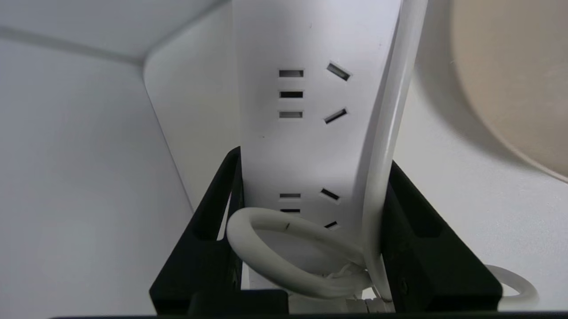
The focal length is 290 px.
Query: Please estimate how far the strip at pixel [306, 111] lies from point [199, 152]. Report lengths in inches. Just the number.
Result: 9
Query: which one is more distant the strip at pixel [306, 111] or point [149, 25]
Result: point [149, 25]
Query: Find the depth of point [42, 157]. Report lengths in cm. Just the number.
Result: 20
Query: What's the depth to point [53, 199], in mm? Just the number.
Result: 200
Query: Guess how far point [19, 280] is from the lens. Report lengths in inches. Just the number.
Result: 7
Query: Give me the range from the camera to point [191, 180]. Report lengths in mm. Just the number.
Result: 310
